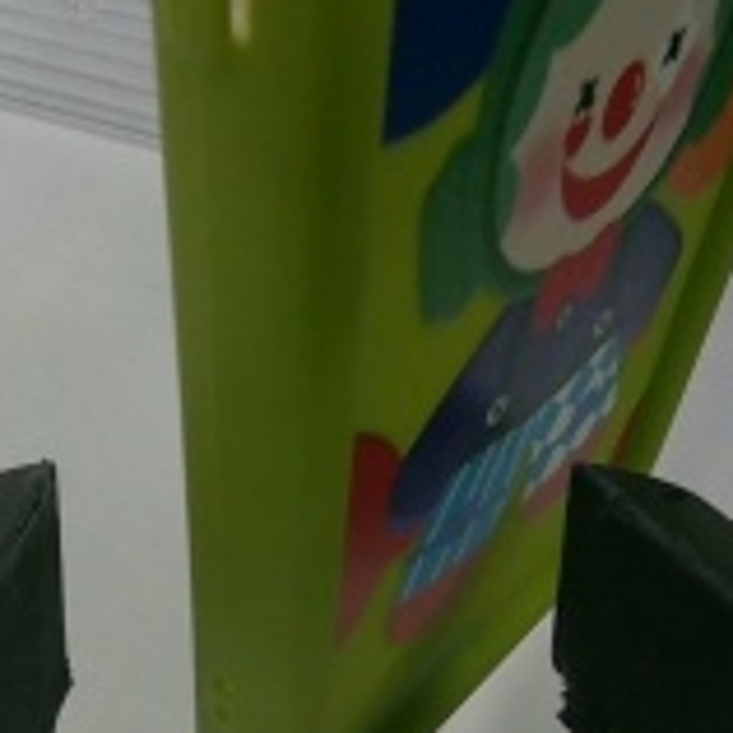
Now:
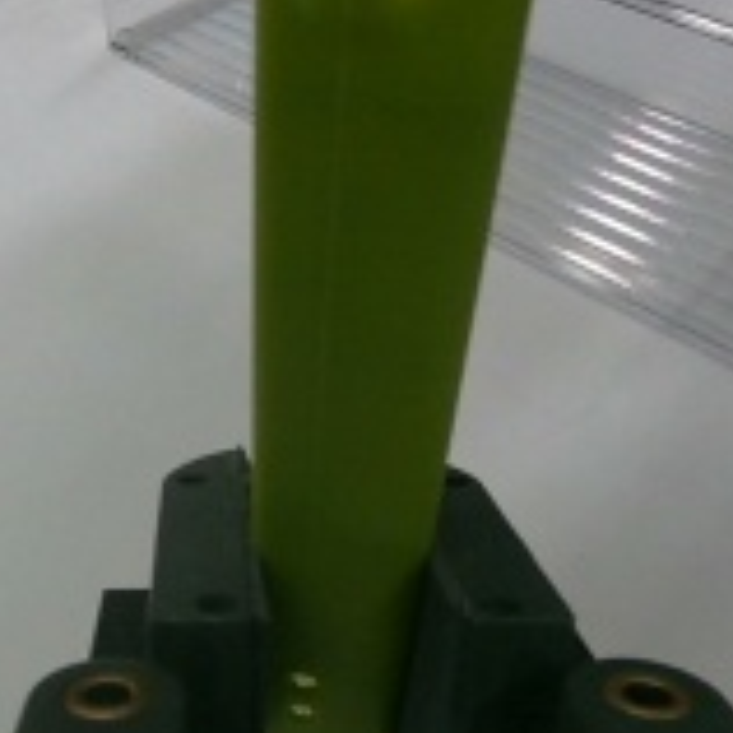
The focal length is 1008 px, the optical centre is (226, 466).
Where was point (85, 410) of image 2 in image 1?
out of view
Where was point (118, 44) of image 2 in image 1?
out of view
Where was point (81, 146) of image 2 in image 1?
out of view
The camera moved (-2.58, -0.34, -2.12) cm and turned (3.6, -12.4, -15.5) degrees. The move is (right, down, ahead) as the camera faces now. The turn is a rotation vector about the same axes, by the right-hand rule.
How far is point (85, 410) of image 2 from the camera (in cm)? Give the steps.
Match in image 1: out of view, so can't triangulate
Depth by eye ≈ 23.5 cm
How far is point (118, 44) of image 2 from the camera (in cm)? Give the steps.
Match in image 1: out of view, so can't triangulate
Depth by eye ≈ 33.9 cm
